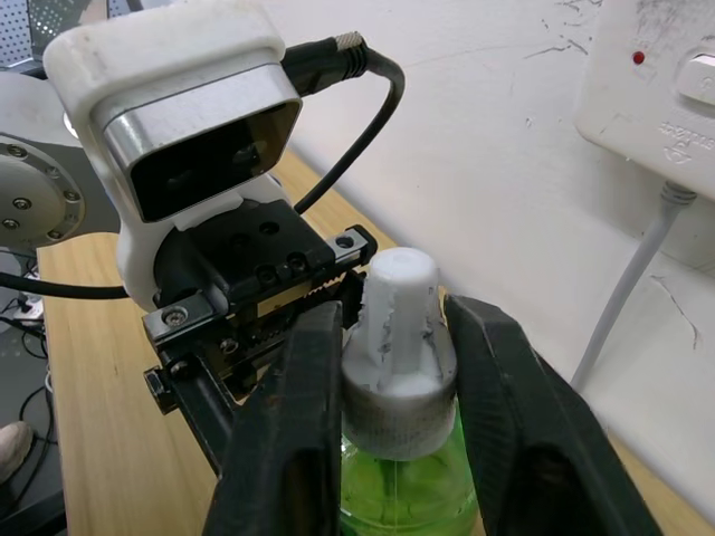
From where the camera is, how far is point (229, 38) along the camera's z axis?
8.6 cm

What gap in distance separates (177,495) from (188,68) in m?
0.226

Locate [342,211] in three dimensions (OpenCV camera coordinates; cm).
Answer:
(-1.4, -5.3, 40.0)

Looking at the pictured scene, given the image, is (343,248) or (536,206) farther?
(536,206)

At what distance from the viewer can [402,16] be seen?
29.1 centimetres

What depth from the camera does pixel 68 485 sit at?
0.239 m

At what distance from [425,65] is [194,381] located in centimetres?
25.7

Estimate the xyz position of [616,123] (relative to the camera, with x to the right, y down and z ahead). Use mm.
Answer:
(110, -62, 183)

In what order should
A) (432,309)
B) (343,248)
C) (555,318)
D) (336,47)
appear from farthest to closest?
(555,318)
(343,248)
(336,47)
(432,309)

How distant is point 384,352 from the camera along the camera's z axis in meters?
0.085

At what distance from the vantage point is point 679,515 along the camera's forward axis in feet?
0.713

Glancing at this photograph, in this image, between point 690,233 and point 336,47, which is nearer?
point 336,47

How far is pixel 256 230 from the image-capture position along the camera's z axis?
0.443 ft

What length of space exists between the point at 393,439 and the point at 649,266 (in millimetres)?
176

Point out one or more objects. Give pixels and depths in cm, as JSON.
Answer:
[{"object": "white cap", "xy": [396, 334], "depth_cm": 8.3}]

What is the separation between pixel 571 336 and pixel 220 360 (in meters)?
0.222

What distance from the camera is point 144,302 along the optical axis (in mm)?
149

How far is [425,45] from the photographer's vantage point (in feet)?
0.929
